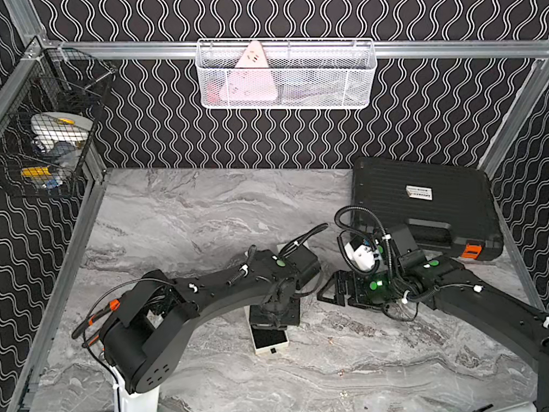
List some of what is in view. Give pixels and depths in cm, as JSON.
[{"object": "black plastic tool case", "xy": [457, 208], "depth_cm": 105.1}, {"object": "pink triangular card", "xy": [251, 79], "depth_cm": 87.9}, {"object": "black wire corner basket", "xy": [61, 155], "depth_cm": 86.3}]
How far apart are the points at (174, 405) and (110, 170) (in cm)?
72.9
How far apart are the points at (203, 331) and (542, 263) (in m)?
0.84
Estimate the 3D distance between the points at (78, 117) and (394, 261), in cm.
74.7
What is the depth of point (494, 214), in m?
1.04
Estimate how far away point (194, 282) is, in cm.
54.4
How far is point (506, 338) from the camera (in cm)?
51.8
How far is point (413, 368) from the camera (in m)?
0.87
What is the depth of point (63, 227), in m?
1.08
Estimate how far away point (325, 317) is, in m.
0.94
